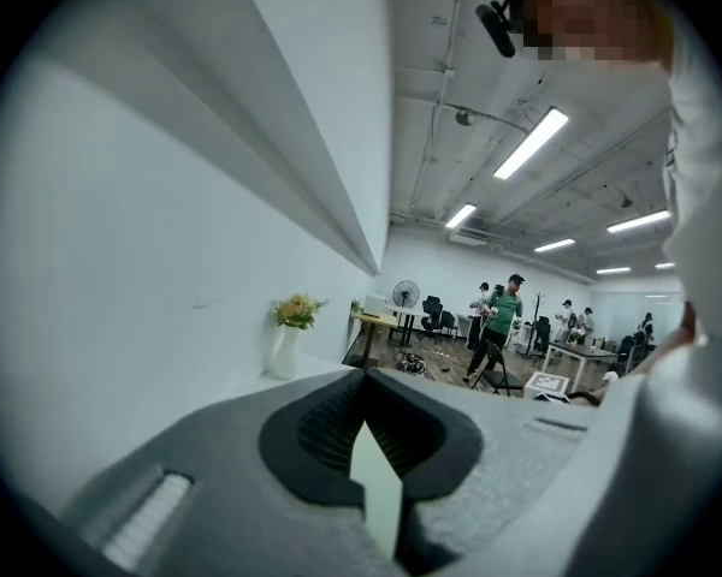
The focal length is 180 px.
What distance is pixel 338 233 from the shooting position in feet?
3.810

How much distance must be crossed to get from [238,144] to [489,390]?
11.256ft

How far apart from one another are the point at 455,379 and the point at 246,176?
311.1 centimetres

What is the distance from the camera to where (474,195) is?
10.029 ft

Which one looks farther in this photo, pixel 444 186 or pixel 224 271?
pixel 444 186

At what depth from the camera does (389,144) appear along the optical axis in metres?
1.578

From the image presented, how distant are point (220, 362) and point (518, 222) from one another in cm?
595.1

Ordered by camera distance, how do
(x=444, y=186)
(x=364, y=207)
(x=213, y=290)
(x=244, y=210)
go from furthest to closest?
(x=444, y=186) → (x=364, y=207) → (x=244, y=210) → (x=213, y=290)

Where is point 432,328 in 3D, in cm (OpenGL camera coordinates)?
(174.6, -99.5, -422.1)

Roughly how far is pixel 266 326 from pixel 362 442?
46.7 cm

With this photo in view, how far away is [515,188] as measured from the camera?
2.451 m

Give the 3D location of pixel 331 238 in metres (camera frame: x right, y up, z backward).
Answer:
(-0.179, 0.302, -1.067)

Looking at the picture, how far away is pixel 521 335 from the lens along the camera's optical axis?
444.7 cm

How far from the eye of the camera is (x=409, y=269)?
15.656 ft

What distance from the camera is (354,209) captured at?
0.799 m

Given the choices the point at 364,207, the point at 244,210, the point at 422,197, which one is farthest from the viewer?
the point at 422,197

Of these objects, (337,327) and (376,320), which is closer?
(337,327)

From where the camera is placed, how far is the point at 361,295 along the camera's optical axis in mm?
2931

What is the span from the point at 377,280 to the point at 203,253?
15.264 feet

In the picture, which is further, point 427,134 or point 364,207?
point 427,134

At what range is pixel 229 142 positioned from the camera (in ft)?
0.895

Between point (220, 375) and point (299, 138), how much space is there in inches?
25.36

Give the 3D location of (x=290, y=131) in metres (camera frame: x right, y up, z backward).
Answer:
(-0.171, 0.375, -0.337)
